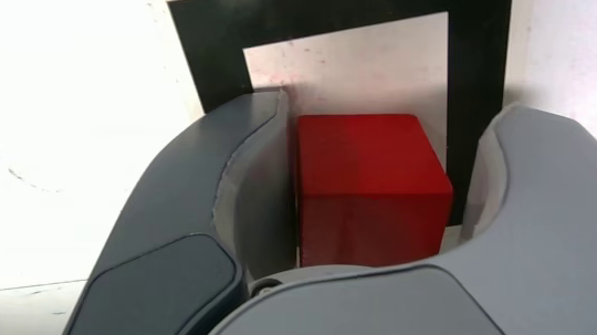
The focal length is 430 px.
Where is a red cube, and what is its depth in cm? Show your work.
Pixel: (376, 191)
Endpoints: (299, 190), (451, 190)
Apparent size = 451 − 299 = 152 px
Actual size ≈ 3.9 cm
Depth = focal length × actual size / apparent size = 430 × 3.9 / 152 = 11.0 cm
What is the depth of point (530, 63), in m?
0.134
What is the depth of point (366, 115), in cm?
14.4
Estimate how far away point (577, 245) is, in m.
0.063
